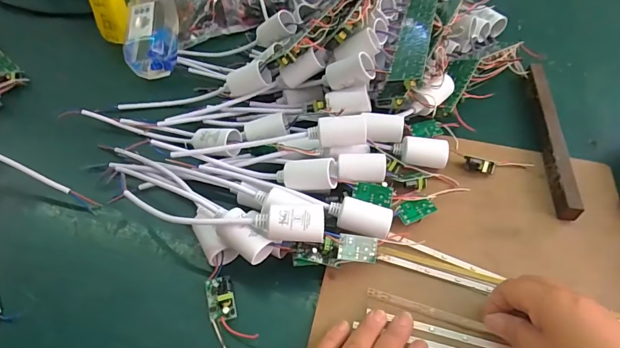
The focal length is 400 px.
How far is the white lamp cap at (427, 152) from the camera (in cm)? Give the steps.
Edge pixels: (401, 150), (449, 155)
Physical span ≈ 4.9 cm
Span in pixels = √((449 − 401)² + (155 − 150)²) = 48 px
Distance from the camera = focal length × physical span ÷ span in pixels = 400 × 4.9 ÷ 48 = 40.8 cm
